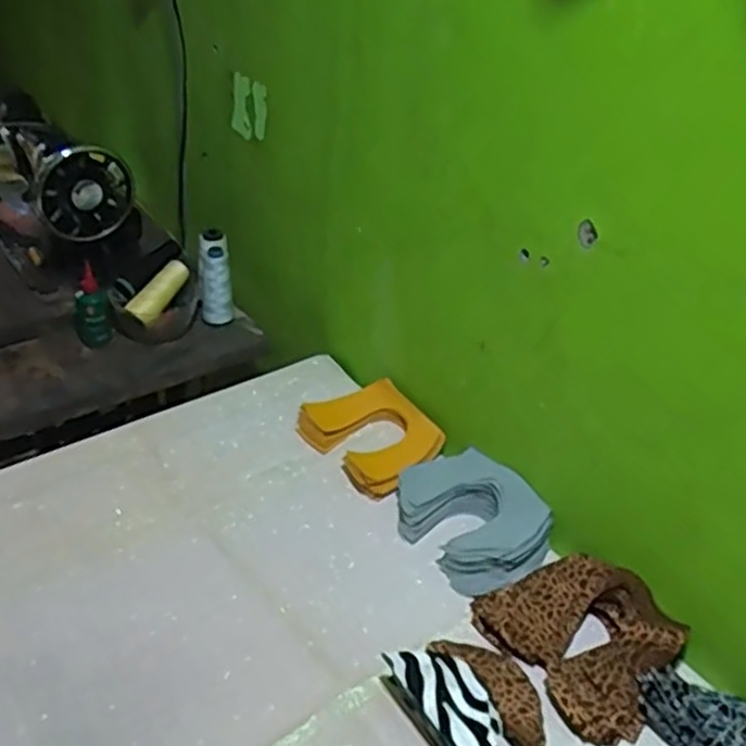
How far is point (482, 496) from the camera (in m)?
0.793
